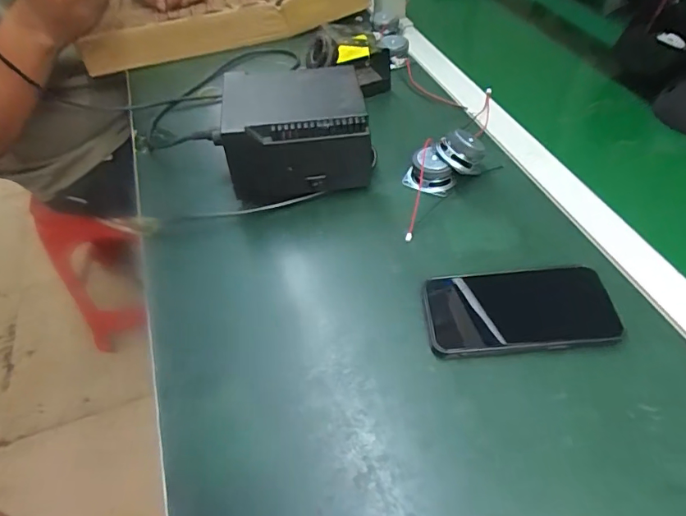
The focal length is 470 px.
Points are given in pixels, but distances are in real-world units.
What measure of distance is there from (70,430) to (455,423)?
1145mm

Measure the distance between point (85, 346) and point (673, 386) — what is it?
1298 mm

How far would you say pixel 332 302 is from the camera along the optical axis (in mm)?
412

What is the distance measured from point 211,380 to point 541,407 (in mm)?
249

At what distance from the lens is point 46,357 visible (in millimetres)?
1239

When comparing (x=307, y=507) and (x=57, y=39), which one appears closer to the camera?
(x=307, y=507)

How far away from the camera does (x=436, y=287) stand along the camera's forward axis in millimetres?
398

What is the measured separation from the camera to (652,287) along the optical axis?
0.39m

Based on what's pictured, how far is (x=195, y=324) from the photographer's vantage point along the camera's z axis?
40.6 centimetres

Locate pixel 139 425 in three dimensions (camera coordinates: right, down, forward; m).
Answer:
(-0.509, 0.417, 1.165)

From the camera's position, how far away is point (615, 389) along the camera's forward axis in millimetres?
337

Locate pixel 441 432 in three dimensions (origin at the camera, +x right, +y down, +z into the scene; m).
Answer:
(0.069, 0.122, 0.328)

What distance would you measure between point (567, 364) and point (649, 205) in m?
0.28

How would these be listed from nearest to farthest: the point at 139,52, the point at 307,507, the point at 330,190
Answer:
the point at 307,507, the point at 330,190, the point at 139,52

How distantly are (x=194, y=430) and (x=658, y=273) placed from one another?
1.307 ft

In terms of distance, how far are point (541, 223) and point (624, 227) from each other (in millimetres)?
72

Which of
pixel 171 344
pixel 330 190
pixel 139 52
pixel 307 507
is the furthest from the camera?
pixel 139 52

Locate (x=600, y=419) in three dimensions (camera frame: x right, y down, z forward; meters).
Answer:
(0.180, 0.113, 0.326)

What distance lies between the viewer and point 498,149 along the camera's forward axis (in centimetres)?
51.4

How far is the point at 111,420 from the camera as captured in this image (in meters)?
1.16

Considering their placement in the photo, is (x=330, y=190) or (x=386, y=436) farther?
(x=330, y=190)

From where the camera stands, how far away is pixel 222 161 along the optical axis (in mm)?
534

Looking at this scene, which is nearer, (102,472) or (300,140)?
(300,140)
